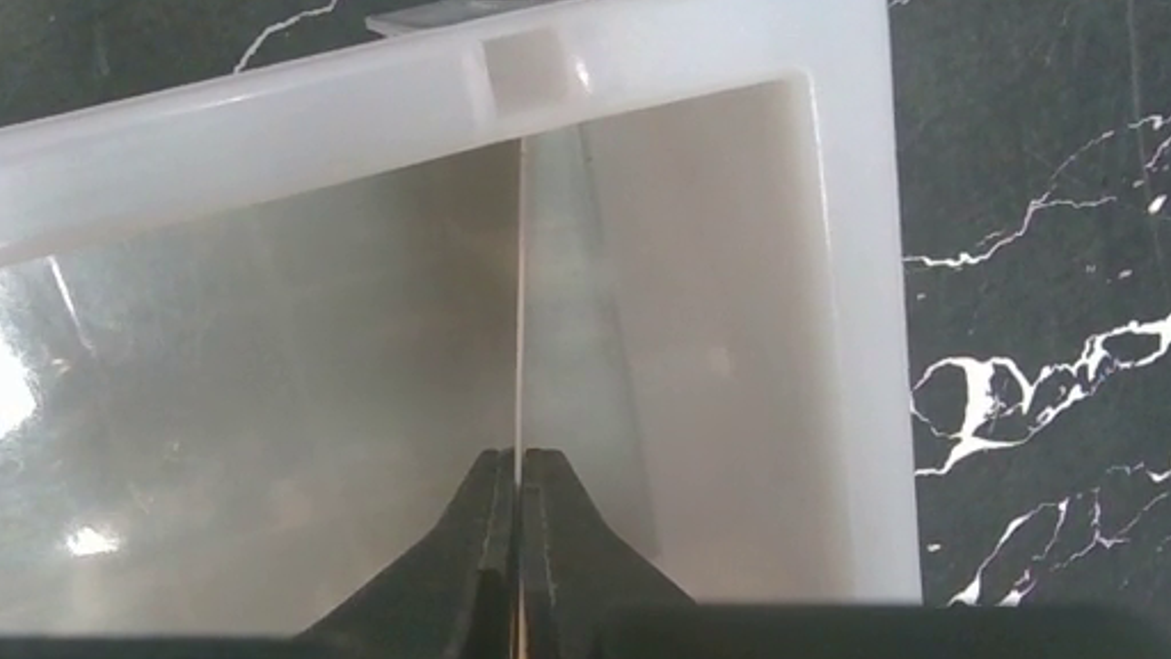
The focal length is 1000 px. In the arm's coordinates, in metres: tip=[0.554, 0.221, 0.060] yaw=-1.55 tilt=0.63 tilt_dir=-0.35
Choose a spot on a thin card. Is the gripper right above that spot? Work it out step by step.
Thin card: pixel (522, 298)
Going straight down, the gripper lands at: (475, 401)
Offset right in the picture ≈ 0.008 m
Offset up in the picture ≈ 0.019 m
Picture right, in the arm's axes = (cos(yaw), sin(yaw)) = (cos(-1.55), sin(-1.55)) = (0.021, -1.000)
Picture up, in the arm's axes = (-sin(yaw), cos(yaw)) = (1.000, 0.021)
Move = offset right × picture right + offset up × picture up = 0.008 × (0.021, -1.000) + 0.019 × (1.000, 0.021) = (0.019, -0.008) m
New position = tip + move = (0.554, 0.221) + (0.019, -0.008) = (0.573, 0.213) m
Length of the move = √(0.019² + (-0.008)²) = 0.021 m
Lined up (within 0.02 m)? 0.021 ≥ 0.02, so no
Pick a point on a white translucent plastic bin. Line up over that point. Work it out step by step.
White translucent plastic bin: pixel (248, 126)
Going straight down, the gripper lands at: (475, 401)
Offset right in the picture ≈ -0.035 m
Offset up in the picture ≈ 0.055 m
Picture right, in the arm's axes = (cos(yaw), sin(yaw)) = (cos(-1.55), sin(-1.55)) = (0.021, -1.000)
Picture up, in the arm's axes = (-sin(yaw), cos(yaw)) = (1.000, 0.021)
Move = offset right × picture right + offset up × picture up = -0.035 × (0.021, -1.000) + 0.055 × (1.000, 0.021) = (0.054, 0.036) m
New position = tip + move = (0.554, 0.221) + (0.054, 0.036) = (0.608, 0.257) m
Length of the move = √(0.054² + 0.036²) = 0.065 m
Lined up already (within 0.02 m)? 0.065 ≥ 0.02, so no
